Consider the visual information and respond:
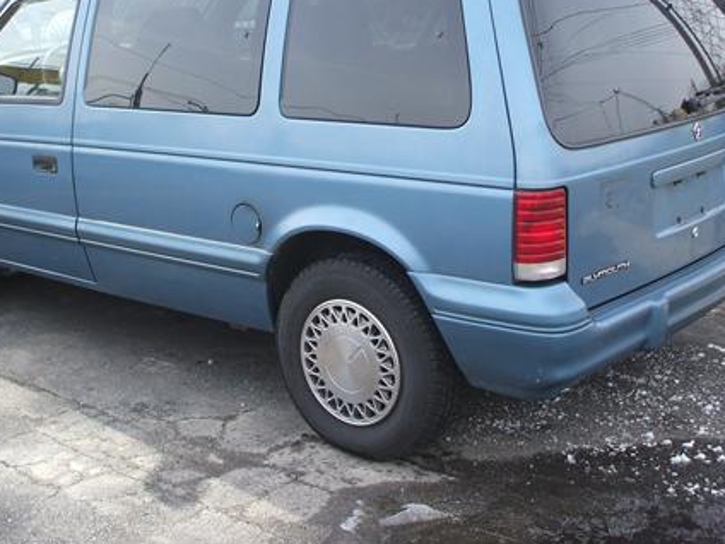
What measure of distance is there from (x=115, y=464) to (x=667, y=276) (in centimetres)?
224

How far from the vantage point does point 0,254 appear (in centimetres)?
551

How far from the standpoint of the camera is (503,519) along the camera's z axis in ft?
12.0

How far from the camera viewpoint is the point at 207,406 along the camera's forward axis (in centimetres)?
468

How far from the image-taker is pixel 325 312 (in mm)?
4005

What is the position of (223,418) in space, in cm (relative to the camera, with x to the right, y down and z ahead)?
(-61, 64, 455)

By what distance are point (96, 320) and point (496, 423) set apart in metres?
2.61

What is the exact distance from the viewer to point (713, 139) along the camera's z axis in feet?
13.2

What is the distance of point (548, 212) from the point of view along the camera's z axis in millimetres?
3347

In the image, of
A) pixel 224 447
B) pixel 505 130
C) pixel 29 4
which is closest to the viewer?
pixel 505 130

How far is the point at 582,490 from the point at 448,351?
0.69 meters

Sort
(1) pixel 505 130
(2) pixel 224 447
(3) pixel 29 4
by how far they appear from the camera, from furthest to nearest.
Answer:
1. (3) pixel 29 4
2. (2) pixel 224 447
3. (1) pixel 505 130

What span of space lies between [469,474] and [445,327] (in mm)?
667

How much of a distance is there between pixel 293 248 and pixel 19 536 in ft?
4.79

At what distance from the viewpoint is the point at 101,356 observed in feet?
17.6

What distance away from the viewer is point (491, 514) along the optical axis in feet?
12.1

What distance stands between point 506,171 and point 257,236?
1166mm

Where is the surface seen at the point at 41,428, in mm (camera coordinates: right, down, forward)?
(-1406, 687, 4550)

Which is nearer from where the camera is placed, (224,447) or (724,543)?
(724,543)

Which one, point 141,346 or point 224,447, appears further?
point 141,346

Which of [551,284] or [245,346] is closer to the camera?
[551,284]

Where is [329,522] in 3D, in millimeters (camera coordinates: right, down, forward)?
(-116, 868, 3646)

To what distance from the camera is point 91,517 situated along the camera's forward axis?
3.78 meters
